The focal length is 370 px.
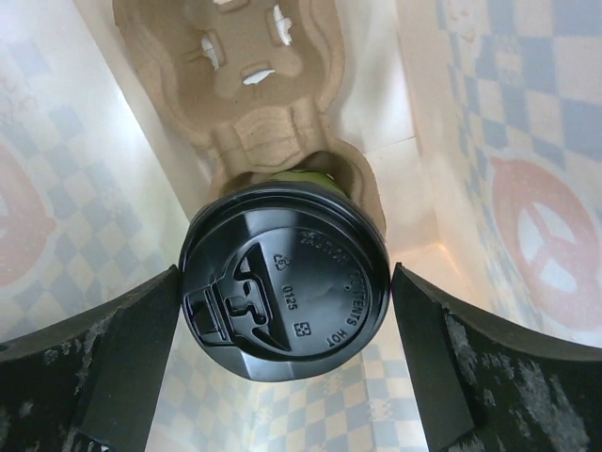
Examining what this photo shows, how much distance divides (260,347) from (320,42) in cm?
15.1

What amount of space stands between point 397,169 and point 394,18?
97 millimetres

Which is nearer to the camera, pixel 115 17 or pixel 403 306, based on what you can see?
pixel 403 306

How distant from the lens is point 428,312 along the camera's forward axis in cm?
10.7

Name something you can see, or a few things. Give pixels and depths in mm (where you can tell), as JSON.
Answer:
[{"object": "bag", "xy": [488, 140]}, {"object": "brown pulp carrier", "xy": [254, 85], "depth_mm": 209}]

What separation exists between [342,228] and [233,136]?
113 millimetres

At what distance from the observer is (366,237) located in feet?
0.457

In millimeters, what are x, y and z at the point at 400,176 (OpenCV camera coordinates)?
(70, -37, 268)

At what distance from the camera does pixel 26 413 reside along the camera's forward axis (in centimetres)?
6.4

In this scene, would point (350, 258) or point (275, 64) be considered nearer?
point (350, 258)

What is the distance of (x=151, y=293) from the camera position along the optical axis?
4.62 inches

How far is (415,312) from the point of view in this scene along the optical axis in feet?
0.393

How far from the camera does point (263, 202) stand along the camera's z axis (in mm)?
134

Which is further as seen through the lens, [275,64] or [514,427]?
[275,64]

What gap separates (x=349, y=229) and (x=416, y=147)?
148mm

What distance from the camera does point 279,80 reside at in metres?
0.207

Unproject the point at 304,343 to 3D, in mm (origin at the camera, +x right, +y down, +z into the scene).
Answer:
(0, 47, 151)

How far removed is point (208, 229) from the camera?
0.454 ft
